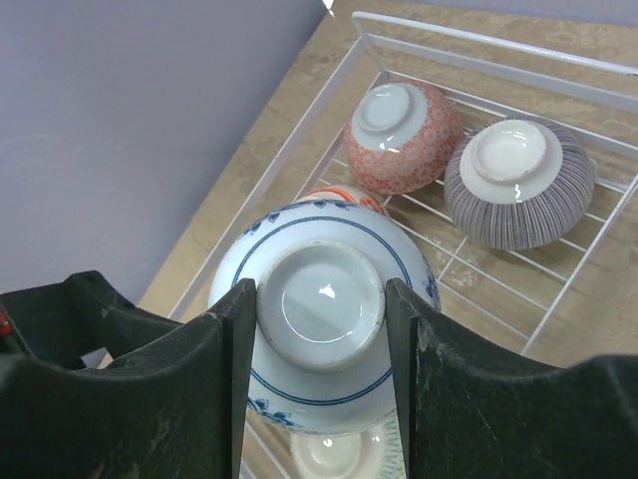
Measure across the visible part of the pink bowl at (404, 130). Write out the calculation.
Physical size ~ 10.6 cm
Opposite edges: (371, 190), (431, 86)
Size in the image = sqrt((431 - 371)**2 + (190 - 86)**2) = 120 px
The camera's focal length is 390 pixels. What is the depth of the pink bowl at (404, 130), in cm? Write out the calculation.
Distance = focal length * physical size / size in the image = 390 * 10.6 / 120 = 34.5 cm
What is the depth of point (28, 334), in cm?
21.0
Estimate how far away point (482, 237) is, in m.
0.307
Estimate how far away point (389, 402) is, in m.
0.158
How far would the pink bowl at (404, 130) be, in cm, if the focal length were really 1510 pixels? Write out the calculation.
Distance = focal length * physical size / size in the image = 1510 * 10.6 / 120 = 133.4 cm
